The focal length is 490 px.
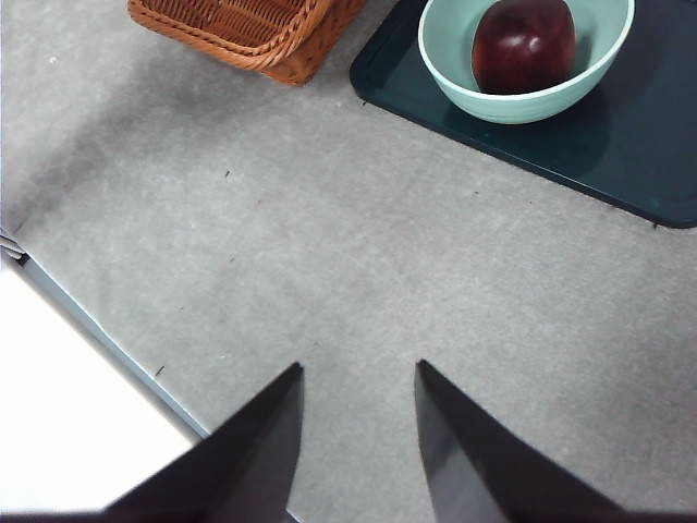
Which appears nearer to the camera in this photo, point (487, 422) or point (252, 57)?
point (487, 422)

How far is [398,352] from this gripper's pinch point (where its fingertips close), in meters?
0.179

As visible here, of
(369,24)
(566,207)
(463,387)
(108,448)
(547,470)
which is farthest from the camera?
(369,24)

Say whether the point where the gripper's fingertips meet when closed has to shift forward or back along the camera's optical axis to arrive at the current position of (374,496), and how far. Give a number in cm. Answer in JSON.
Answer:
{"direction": "forward", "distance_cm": 15.1}

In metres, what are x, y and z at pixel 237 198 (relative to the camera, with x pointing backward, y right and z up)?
(-0.380, -0.092, 0.047)

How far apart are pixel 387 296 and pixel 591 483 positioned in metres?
0.148

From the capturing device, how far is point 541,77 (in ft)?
0.968

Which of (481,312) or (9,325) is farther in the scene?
(9,325)

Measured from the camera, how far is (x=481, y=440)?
3.28 inches

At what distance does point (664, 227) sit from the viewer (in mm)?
279

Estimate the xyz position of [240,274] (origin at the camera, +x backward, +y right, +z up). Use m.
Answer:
(-0.354, -0.084, -0.010)

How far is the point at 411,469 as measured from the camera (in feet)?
0.896

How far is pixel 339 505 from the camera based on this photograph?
27.8 centimetres

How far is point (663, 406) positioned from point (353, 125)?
0.267 m

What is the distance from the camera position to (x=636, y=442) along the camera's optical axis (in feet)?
0.807

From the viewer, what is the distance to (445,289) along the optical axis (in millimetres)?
303

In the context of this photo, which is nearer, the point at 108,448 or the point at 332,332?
the point at 332,332

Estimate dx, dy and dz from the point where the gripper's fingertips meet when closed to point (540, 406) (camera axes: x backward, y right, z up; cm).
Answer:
(-14.2, 9.8, -4.9)

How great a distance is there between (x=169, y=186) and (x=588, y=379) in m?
0.337

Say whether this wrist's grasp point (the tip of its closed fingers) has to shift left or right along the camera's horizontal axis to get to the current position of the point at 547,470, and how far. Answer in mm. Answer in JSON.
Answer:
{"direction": "right", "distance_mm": 28}

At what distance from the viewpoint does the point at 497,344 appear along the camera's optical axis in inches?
11.14

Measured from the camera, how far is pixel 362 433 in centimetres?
28.8

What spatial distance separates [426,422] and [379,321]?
20.4cm

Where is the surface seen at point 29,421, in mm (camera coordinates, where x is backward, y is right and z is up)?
(-364, -242, -119)

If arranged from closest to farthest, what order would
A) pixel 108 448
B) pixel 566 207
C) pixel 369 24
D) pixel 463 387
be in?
1. pixel 463 387
2. pixel 566 207
3. pixel 108 448
4. pixel 369 24

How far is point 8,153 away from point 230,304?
0.327 meters

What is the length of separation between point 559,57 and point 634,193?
9.1 cm
